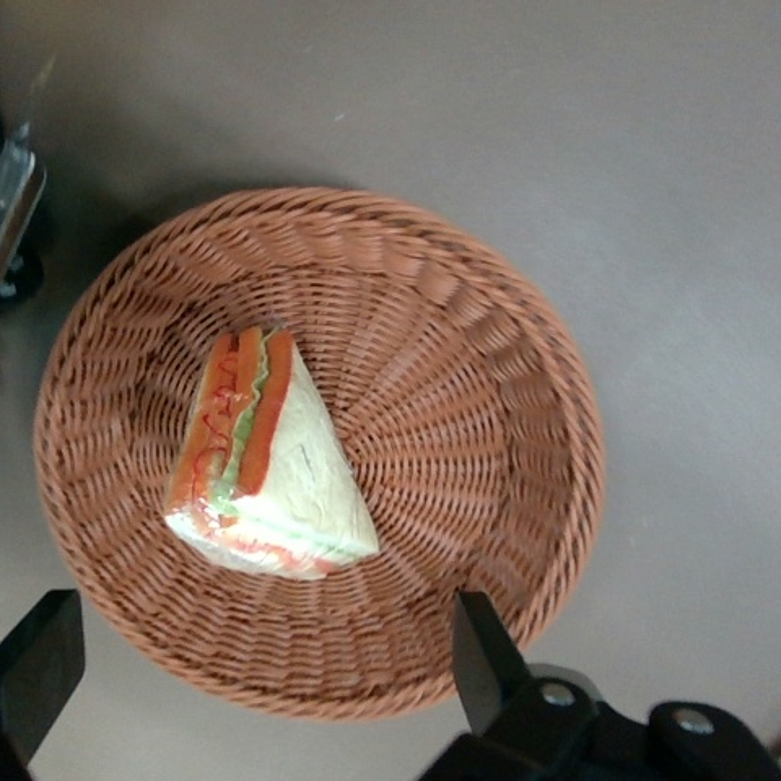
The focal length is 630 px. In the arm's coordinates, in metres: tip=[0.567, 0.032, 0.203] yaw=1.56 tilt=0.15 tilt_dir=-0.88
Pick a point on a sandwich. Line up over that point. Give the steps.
Sandwich: pixel (267, 464)
Spot straight below the gripper: (329, 423)
Gap right in the picture ≈ -0.019 m
Gap up in the picture ≈ 0.001 m
Picture right, in the arm's axes = (cos(yaw), sin(yaw)) = (cos(1.56), sin(1.56)) = (0.011, 1.000)
Picture up, in the arm's axes = (-sin(yaw), cos(yaw)) = (-1.000, 0.011)
Move = gap right × picture right + gap up × picture up = -0.019 × (0.011, 1.000) + 0.001 × (-1.000, 0.011) = (-0.001, -0.019) m
New position = tip + move = (0.567, 0.032) + (-0.001, -0.019) = (0.566, 0.013) m
Distance to move = √((-0.001)² + (-0.019)²) = 0.019 m
Lined up before moving (within 0.02 m)? 0.019 < 0.02, so yes
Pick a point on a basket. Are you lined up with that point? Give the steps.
Basket: pixel (479, 409)
Spot straight below the gripper: (329, 423)
Gap right in the picture ≈ 0.078 m
Gap up in the picture ≈ -0.003 m
Picture right, in the arm's axes = (cos(yaw), sin(yaw)) = (cos(1.56), sin(1.56)) = (0.011, 1.000)
Picture up, in the arm's axes = (-sin(yaw), cos(yaw)) = (-1.000, 0.011)
Move = gap right × picture right + gap up × picture up = 0.078 × (0.011, 1.000) + (-0.003) × (-1.000, 0.011) = (0.004, 0.078) m
New position = tip + move = (0.567, 0.032) + (0.004, 0.078) = (0.571, 0.110) m
Distance to move = √(0.004² + 0.078²) = 0.078 m
Lined up (within 0.02 m)? 0.078 ≥ 0.02, so no
